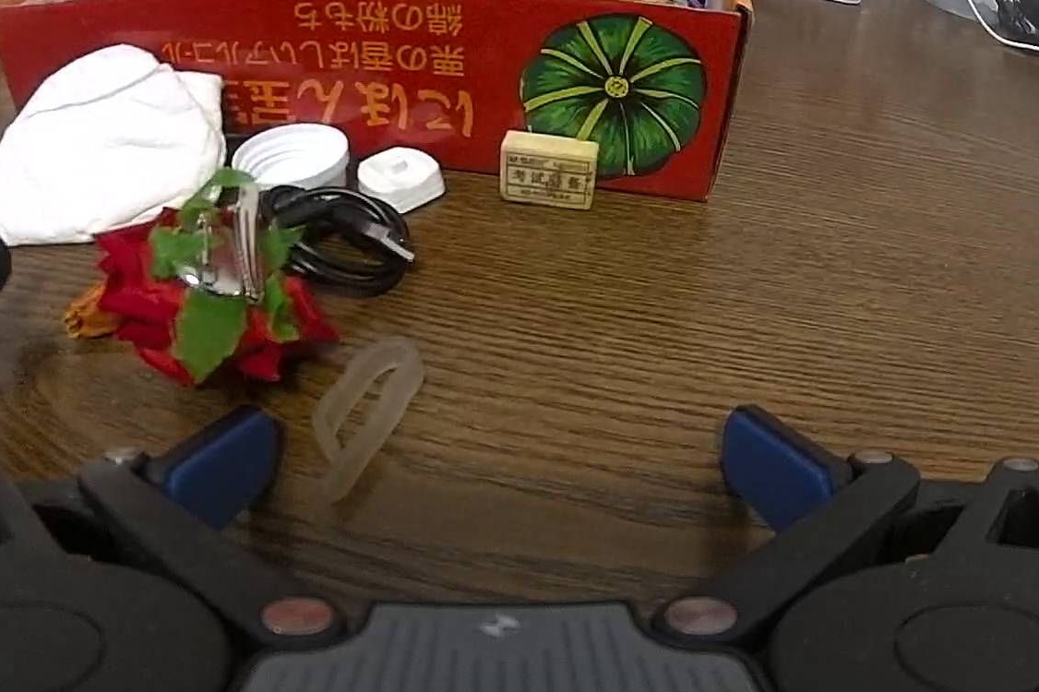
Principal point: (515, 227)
Give the red artificial flower's coordinates in the camera frame, in mm, with axes x right, y down, z forward.
(-81, 11, 140)
